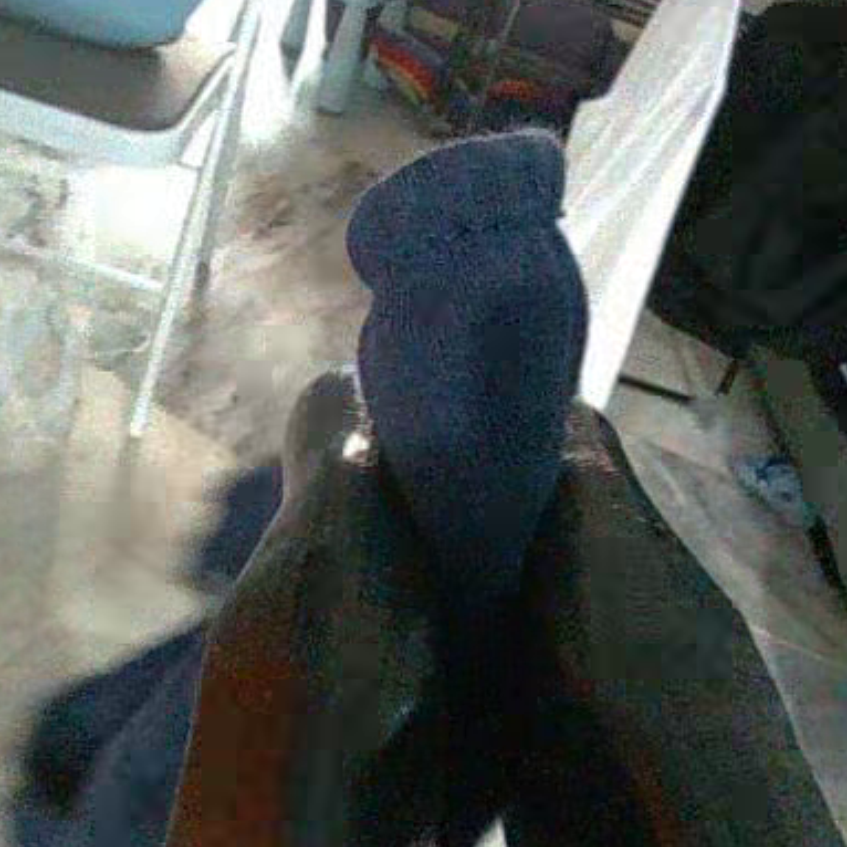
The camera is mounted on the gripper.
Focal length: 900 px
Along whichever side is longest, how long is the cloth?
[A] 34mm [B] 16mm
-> A
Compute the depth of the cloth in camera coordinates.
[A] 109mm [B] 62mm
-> B
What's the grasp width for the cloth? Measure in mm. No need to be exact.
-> 16mm
